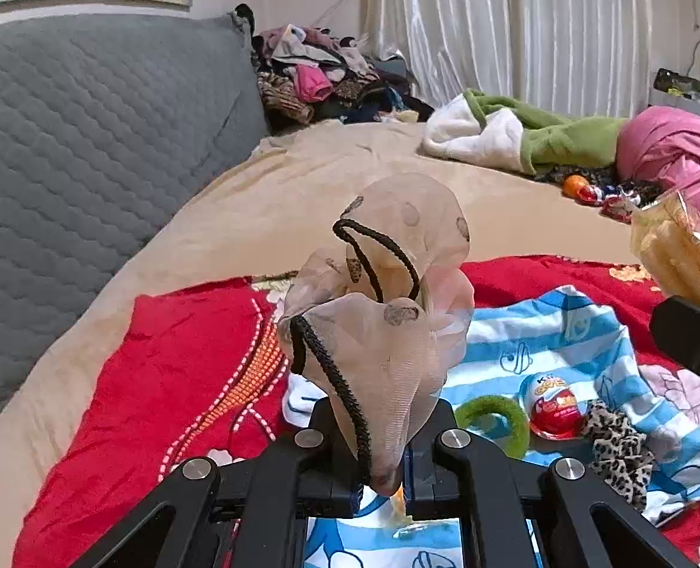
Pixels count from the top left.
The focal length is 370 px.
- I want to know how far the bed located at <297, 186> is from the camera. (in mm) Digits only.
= 839
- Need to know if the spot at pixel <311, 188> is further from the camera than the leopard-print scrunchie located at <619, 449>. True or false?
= True.
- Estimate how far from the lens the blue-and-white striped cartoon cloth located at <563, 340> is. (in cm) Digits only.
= 32.7
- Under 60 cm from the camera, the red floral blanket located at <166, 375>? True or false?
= True.
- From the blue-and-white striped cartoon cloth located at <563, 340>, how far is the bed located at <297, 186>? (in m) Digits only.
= 0.681
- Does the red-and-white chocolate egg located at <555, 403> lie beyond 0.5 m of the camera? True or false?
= False.
